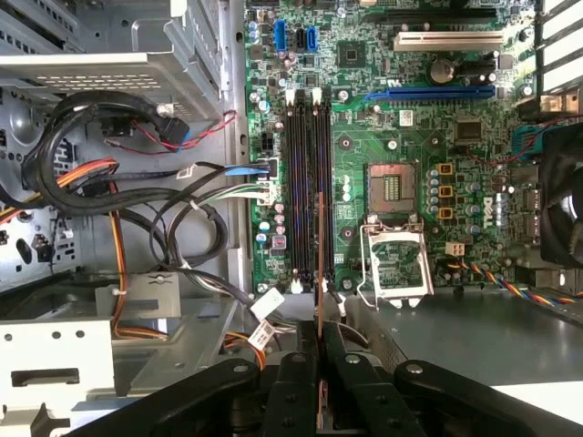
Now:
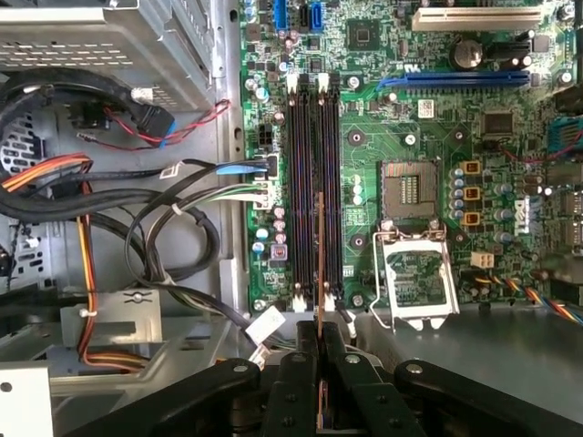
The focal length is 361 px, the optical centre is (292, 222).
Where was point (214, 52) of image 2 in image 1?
[222, 69]
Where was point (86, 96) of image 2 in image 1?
[121, 112]
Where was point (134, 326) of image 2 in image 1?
[157, 303]
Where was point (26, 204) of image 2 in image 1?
[75, 201]
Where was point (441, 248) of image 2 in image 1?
[419, 239]
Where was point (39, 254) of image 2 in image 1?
[71, 244]
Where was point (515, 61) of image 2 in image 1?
[482, 77]
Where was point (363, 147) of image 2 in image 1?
[351, 152]
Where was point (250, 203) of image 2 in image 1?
[254, 200]
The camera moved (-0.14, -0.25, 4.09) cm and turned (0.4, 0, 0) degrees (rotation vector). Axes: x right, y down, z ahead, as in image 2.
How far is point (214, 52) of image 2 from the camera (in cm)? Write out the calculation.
Match in image 1: (222, 69)
Lens distortion: small
With the camera's turn undone = (222, 69) rotated by (-0.4, 0, 0) degrees = (222, 72)
Shift in y = 72 - 52 = 20 px
Pixels from centre = 72 - 222 = -150 px
Depth = (focal length · move down - pixels from centre · move ahead) / shift = (361 · (-0.25) - (-150) · 4.09) / 20 = (-90.25 - (-613.5)) / 20 = 523.25 / 20 = 26.2 cm
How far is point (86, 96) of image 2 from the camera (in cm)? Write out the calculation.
Match in image 1: (121, 112)
Lens distortion: small
With the camera's turn undone = (121, 112) rotated by (-0.4, 0, 0) degrees = (121, 115)
Shift in x = 121 - 86 = 35 px
Pixels from centre = 121 - 292 = -171 px
Depth = (focal length · move right - pixels from centre · move ahead) / shift = (361 · (-0.14) - (-171) · 4.09) / 35 = (-50.54 - (-699.39)) / 35 = 648.85 / 35 = 18.5 cm
